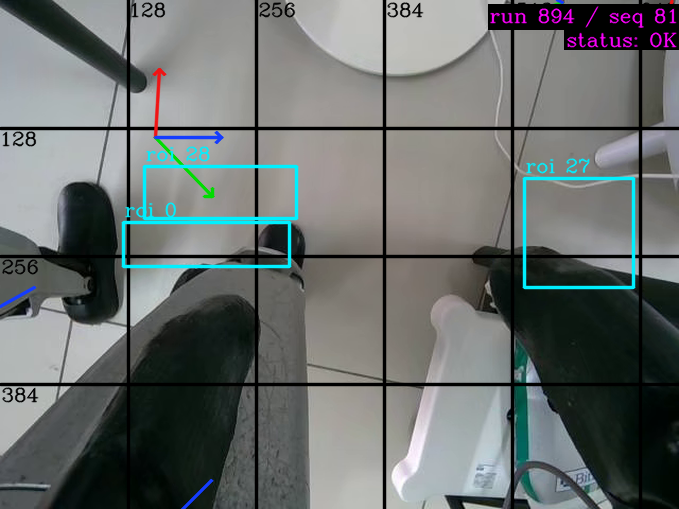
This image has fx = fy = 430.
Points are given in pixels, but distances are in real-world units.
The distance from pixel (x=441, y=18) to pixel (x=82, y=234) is 21.9 in.
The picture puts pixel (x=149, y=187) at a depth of 23.3 in.
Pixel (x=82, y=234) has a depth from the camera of 22.2 in.
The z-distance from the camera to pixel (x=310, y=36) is 22.5 in.
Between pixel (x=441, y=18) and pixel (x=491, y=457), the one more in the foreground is pixel (x=491, y=457).
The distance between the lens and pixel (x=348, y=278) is 24.5 in.
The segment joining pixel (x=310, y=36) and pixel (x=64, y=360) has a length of 22.3 in.
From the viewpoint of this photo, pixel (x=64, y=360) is 24.0 in away.
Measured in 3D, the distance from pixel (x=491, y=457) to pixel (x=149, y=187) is 20.9 in.
